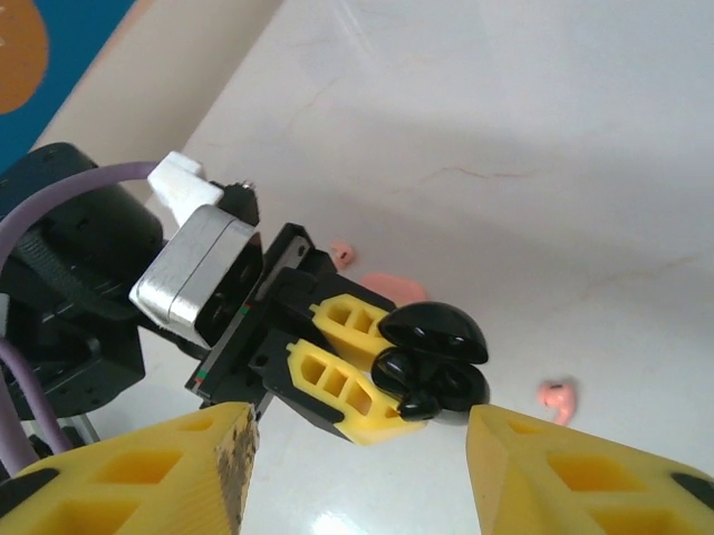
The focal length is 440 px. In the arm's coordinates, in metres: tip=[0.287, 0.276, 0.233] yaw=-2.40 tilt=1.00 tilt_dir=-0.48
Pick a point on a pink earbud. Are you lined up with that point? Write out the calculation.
Pink earbud: pixel (558, 396)
Where the gripper would land, going straight down: (525, 458)
Gap right in the picture ≈ 0.025 m
Gap up in the picture ≈ 0.034 m
Picture right, in the arm's axes = (cos(yaw), sin(yaw)) = (cos(-2.40), sin(-2.40)) = (-0.737, -0.675)
Picture up, in the arm's axes = (-sin(yaw), cos(yaw)) = (0.675, -0.737)
Move = gap right × picture right + gap up × picture up = 0.025 × (-0.737, -0.675) + 0.034 × (0.675, -0.737) = (0.005, -0.042) m
New position = tip + move = (0.287, 0.276) + (0.005, -0.042) = (0.292, 0.234) m
Length of the move = √(0.005² + (-0.042)²) = 0.042 m
Lined up (within 0.02 m)? 0.042 ≥ 0.02, so no
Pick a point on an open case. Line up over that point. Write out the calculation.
Open case: pixel (437, 334)
Where the gripper would land, going straight down: (525, 458)
Gap right in the picture ≈ -0.003 m
Gap up in the picture ≈ 0.039 m
Picture right, in the arm's axes = (cos(yaw), sin(yaw)) = (cos(-2.40), sin(-2.40)) = (-0.737, -0.675)
Picture up, in the arm's axes = (-sin(yaw), cos(yaw)) = (0.675, -0.737)
Move = gap right × picture right + gap up × picture up = -0.003 × (-0.737, -0.675) + 0.039 × (0.675, -0.737) = (0.029, -0.027) m
New position = tip + move = (0.287, 0.276) + (0.029, -0.027) = (0.316, 0.249) m
Length of the move = √(0.029² + (-0.027)²) = 0.040 m
Lined up already (within 0.02 m)? 0.040 ≥ 0.02, so no
